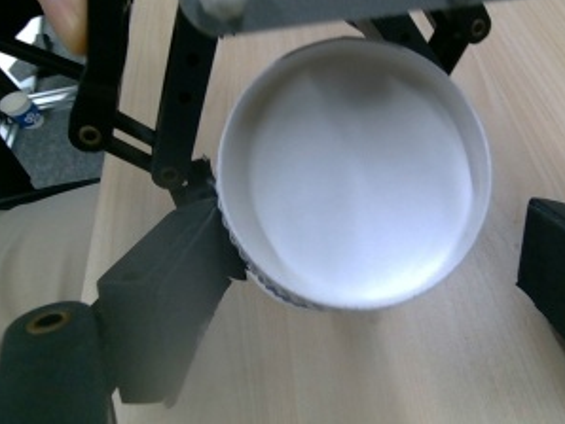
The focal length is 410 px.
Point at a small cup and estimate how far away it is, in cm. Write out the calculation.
Pixel: (16, 105)
Edge pixels: (6, 96), (36, 126)
Apparent size = sqrt((36 - 6)^2 + (126 - 96)^2) = 42 px
Physical size ≈ 11.9 cm
Distance = focal length * physical size / apparent size = 410 * 11.9 / 42 = 116.2 cm
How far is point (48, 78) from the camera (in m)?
1.371
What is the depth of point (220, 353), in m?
0.195
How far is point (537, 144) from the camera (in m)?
0.251
